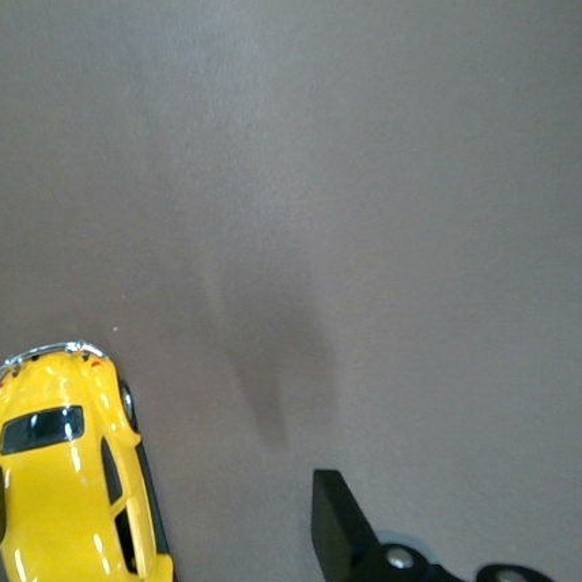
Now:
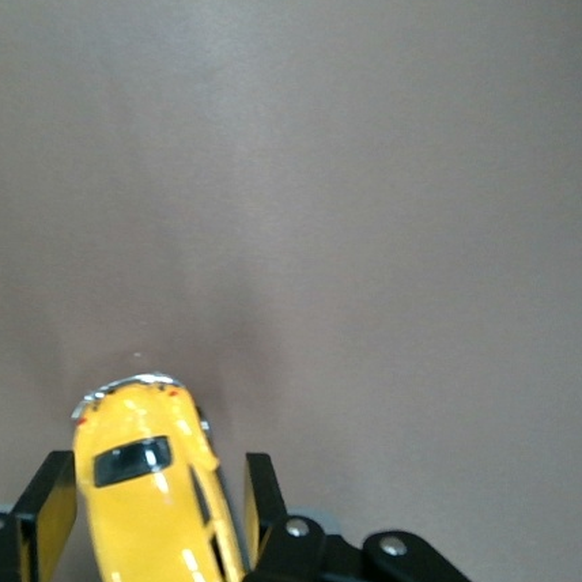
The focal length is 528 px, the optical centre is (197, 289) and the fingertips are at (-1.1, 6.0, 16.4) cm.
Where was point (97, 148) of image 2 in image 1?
[87, 113]
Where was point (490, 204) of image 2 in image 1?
[491, 194]
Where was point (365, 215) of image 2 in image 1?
[361, 197]
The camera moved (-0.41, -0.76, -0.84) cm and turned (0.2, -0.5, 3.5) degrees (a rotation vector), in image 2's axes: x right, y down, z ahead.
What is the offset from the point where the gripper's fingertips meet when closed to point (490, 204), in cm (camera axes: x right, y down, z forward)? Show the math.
Same point in image 1: (491, 194)
Lens distortion: small
With the camera's turn undone = (491, 194) rotated by (-0.2, 0.5, -3.5) degrees = (491, 177)
Disparity in y = 177 - 204 = -27 px
Pixels from centre = 177 - 289 = -112 px
Depth = (focal length * move down - pixels from centre * move ahead) / disparity = (528 * (-0.76) - (-112) * (-0.84)) / (-27) = (-401.28 - 94.08) / (-27) = -495.36 / (-27) = 18.3 cm
Right of the camera = (x - centre x) * depth / focal length = (490 - 197) * 18.3 / 528 = 10.2 cm
Down from the camera = (y - centre y) * depth / focal length = (204 - 289) * 18.3 / 528 = -2.9 cm
Offset = (right, down, depth) - fingertips = (10.2, -2.9, 18.3) - (-1.1, 6.0, 16.4) = (11.3, -8.9, 1.9) cm
Between the fingers? no
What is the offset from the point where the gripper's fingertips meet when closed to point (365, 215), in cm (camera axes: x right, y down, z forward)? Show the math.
Same point in image 1: (361, 197)
Lens distortion: small
With the camera's turn undone = (361, 197) rotated by (-0.2, 0.5, -3.5) degrees = (360, 189)
Disparity in y = 189 - 215 = -26 px
Pixels from centre = 189 - 289 = -100 px
Depth = (focal length * move down - pixels from centre * move ahead) / disparity = (528 * (-0.76) - (-100) * (-0.84)) / (-26) = (-401.28 - 84) / (-26) = -485.28 / (-26) = 18.7 cm
Right of the camera = (x - centre x) * depth / focal length = (365 - 197) * 18.7 / 528 = 6.0 cm
Down from the camera = (y - centre y) * depth / focal length = (215 - 289) * 18.7 / 528 = -2.6 cm
Offset = (right, down, depth) - fingertips = (6.0, -2.6, 18.7) - (-1.1, 6.0, 16.4) = (7.1, -8.6, 2.3) cm
Between the fingers? no
